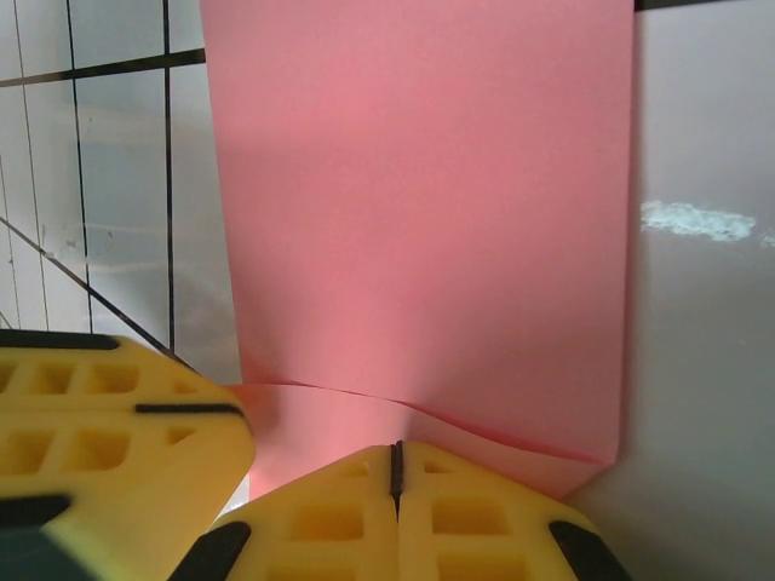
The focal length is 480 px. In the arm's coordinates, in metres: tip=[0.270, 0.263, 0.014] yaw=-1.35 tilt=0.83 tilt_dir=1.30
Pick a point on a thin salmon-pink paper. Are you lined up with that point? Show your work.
Thin salmon-pink paper: pixel (424, 156)
Going straight down, the gripper lands at: (413, 464)
Gap right in the image ≈ 0.006 m
Gap up in the image ≈ 0.060 m
Image right, in the arm's axes = (cos(yaw), sin(yaw)) = (cos(-1.35), sin(-1.35)) = (0.219, -0.976)
Image up, in the arm's axes = (-sin(yaw), cos(yaw)) = (0.976, 0.219)
Move = gap right × image right + gap up × image up = 0.006 × (0.219, -0.976) + 0.060 × (0.976, 0.219) = (0.060, 0.007) m
New position = tip + move = (0.270, 0.263) + (0.060, 0.007) = (0.330, 0.270) m
Distance to move = √(0.060² + 0.007²) = 0.060 m
Lined up (within 0.02 m)? 0.060 ≥ 0.02, so no
